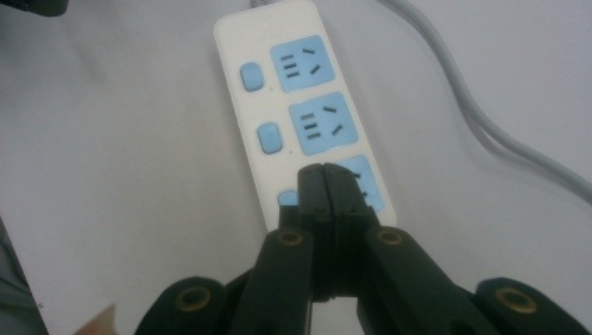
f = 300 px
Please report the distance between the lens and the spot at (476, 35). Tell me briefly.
About 22.7 centimetres from the camera.

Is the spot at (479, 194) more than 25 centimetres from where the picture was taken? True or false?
False.

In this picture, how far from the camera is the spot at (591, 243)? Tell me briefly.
19.2 centimetres, roughly.

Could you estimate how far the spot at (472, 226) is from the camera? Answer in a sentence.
Its depth is about 19.5 centimetres.

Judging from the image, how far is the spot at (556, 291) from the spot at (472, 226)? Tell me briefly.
6.1 centimetres

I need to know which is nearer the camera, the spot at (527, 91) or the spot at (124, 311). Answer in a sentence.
The spot at (124, 311) is closer.

